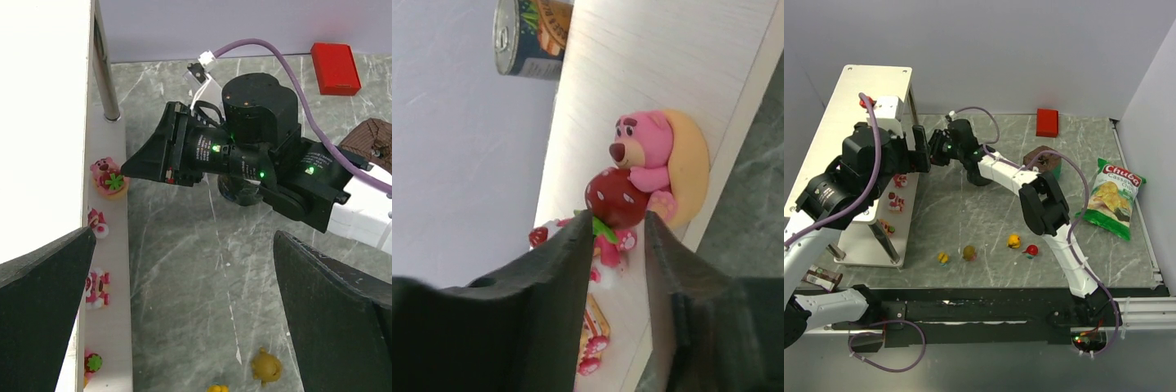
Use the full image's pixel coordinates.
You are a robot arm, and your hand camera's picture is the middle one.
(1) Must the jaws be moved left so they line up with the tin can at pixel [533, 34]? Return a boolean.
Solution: True
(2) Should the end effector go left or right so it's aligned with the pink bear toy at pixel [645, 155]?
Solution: right
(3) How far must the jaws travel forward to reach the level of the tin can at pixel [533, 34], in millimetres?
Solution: 197
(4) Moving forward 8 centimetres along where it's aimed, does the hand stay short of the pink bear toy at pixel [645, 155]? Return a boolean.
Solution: False
